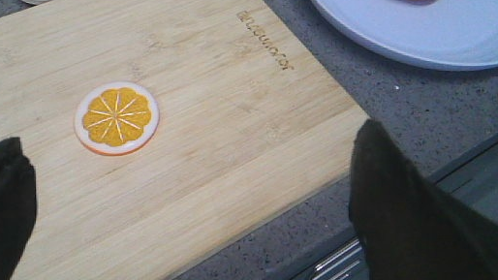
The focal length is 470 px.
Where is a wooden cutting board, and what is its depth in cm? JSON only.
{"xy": [257, 130], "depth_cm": 32.8}
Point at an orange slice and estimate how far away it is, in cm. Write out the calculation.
Position in the image: (117, 117)
Edges: (75, 118), (158, 118)
Span in the image = 158 - 75 = 83 px
Real span ≈ 5.6 cm
Distance from the camera = focal length × real span / span in the image = 470 × 5.6 / 83 = 31.7 cm
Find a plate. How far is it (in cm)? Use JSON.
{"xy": [459, 30], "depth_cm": 41.0}
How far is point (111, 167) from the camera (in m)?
0.307
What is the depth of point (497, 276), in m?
0.063
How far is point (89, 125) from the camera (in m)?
0.321
